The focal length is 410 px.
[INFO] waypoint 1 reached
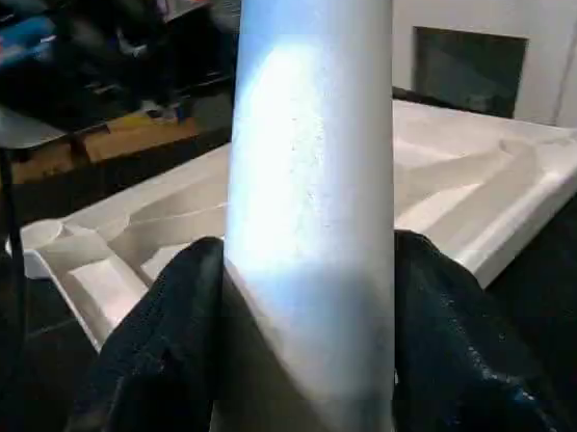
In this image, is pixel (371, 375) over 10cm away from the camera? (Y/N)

N

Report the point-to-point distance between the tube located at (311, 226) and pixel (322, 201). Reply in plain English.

0.6cm

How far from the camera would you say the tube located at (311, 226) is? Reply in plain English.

Looks like 8.4cm.

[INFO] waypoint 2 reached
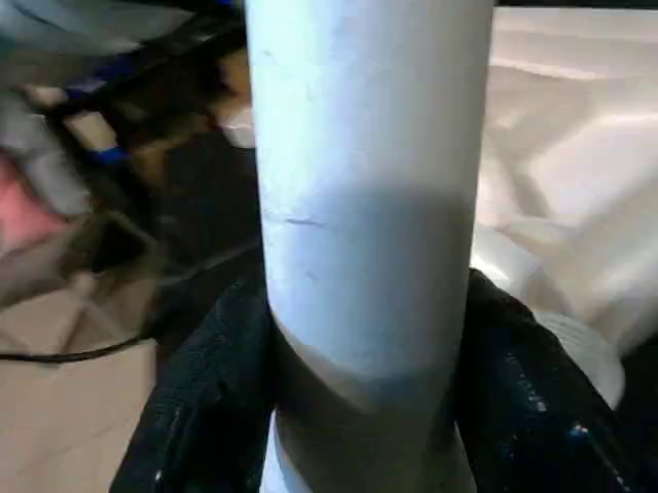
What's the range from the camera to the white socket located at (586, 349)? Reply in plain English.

22.5cm, roughly.

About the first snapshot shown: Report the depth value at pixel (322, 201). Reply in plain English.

Close to 8.5cm.

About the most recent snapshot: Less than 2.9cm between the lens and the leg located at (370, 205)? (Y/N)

N

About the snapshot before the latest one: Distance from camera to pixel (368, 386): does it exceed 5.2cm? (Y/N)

Y

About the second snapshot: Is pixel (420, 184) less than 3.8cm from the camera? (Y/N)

N

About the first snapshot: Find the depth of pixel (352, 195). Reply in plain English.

Around 8.7cm.

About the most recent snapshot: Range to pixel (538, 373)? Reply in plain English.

Maybe 6.6cm.

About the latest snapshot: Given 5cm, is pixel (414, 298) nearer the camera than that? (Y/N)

N

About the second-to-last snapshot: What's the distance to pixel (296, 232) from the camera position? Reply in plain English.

8.4cm, roughly.

